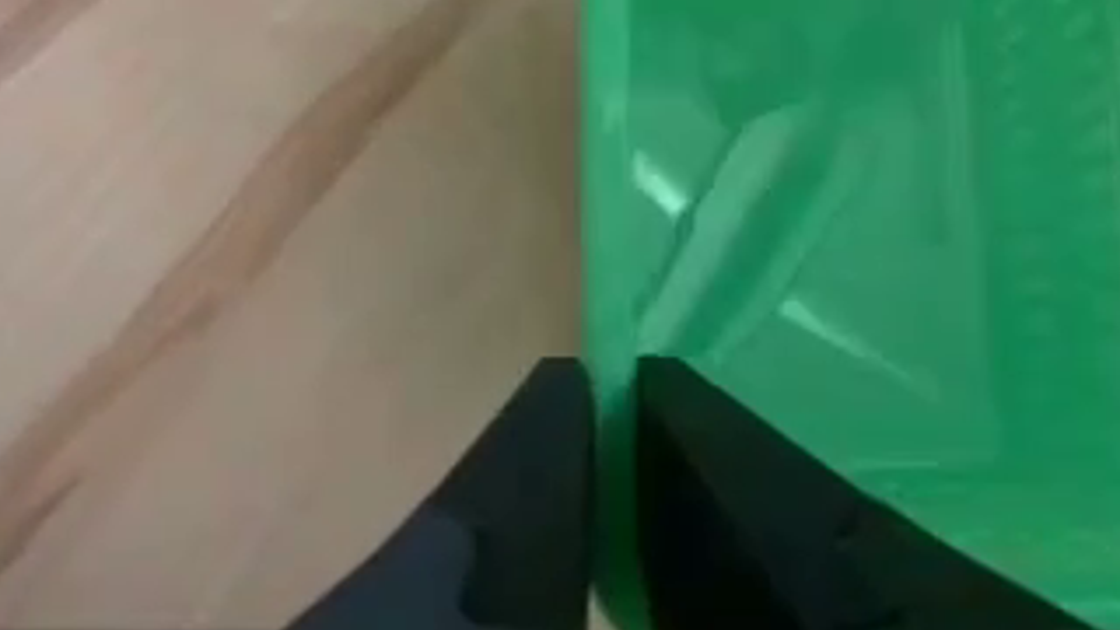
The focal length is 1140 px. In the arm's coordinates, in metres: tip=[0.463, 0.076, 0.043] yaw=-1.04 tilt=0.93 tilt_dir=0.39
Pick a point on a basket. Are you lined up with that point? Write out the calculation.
Basket: at (1093, 183)
Spot straight below the gripper: (514, 525)
Offset right in the image ≈ 0.094 m
Offset up in the image ≈ 0.059 m
Image right, in the arm's axes = (cos(yaw), sin(yaw)) = (cos(-1.04), sin(-1.04)) = (0.506, -0.862)
Image up, in the arm's axes = (-sin(yaw), cos(yaw)) = (0.862, 0.506)
Move = offset right × image right + offset up × image up = 0.094 × (0.506, -0.862) + 0.059 × (0.862, 0.506) = (0.098, -0.051) m
New position = tip + move = (0.463, 0.076) + (0.098, -0.051) = (0.561, 0.025) m
Distance to move = √(0.098² + (-0.051)²) = 0.110 m
Lined up (within 0.02 m)? 0.110 ≥ 0.02, so no
